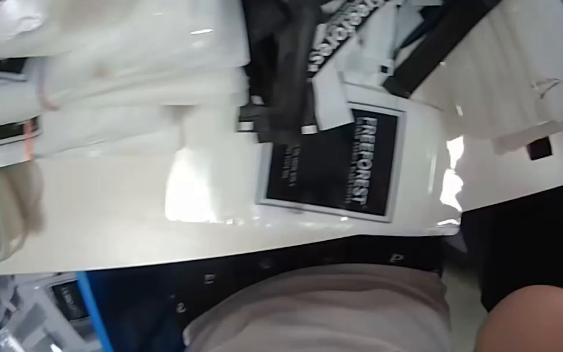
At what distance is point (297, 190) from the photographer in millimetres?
277

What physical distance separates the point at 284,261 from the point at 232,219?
0.474ft

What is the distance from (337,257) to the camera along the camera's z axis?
402 mm

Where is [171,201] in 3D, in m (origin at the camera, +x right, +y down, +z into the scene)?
(-0.090, 0.021, 0.286)

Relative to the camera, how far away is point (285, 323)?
0.320 meters

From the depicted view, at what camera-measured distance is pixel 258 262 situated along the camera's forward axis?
413 mm

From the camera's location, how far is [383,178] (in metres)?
0.268

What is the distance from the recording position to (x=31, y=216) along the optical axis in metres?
0.281

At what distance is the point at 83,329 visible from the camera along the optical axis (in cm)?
51.0

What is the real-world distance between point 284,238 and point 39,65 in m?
0.221

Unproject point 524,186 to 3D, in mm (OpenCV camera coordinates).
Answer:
(236, 10, 292)

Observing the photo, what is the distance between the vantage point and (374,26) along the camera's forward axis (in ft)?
0.806

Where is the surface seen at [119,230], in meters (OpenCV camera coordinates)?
(-0.140, 0.048, 0.290)

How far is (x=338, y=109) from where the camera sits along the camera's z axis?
263 mm
